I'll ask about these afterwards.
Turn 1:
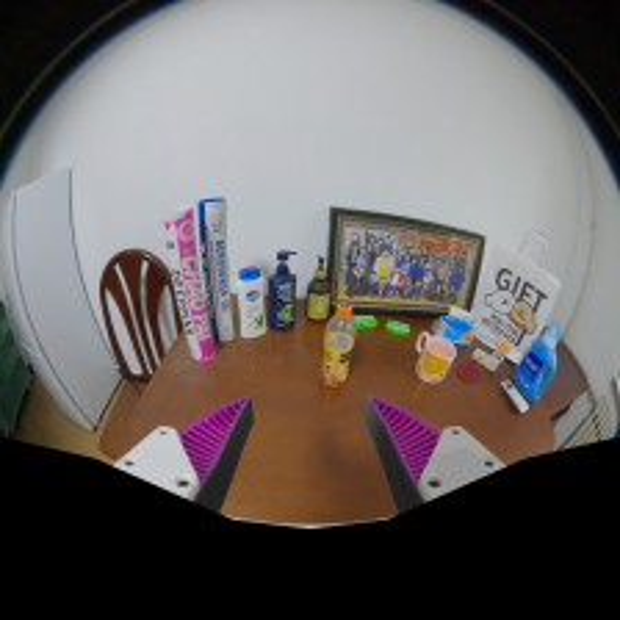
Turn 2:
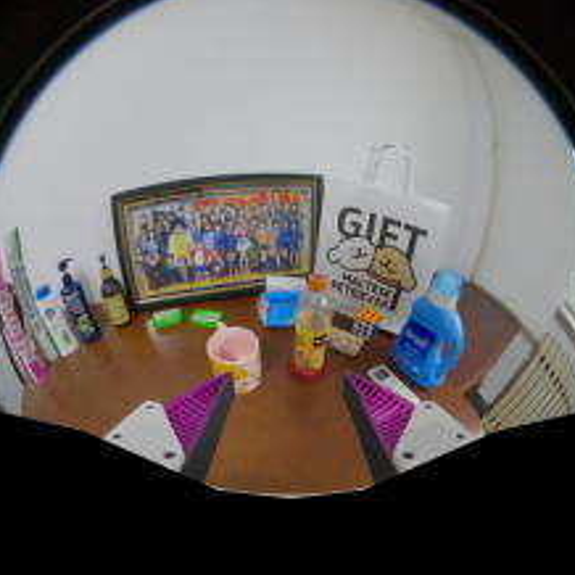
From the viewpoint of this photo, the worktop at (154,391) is 14.7in away.
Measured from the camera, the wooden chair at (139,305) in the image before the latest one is 30.6in away.
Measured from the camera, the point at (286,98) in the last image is 20.6in away.
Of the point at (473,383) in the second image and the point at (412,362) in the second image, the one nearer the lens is the point at (412,362) in the second image.
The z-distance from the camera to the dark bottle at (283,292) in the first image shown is 26.1in.
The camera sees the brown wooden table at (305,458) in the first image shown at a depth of 15.6in.
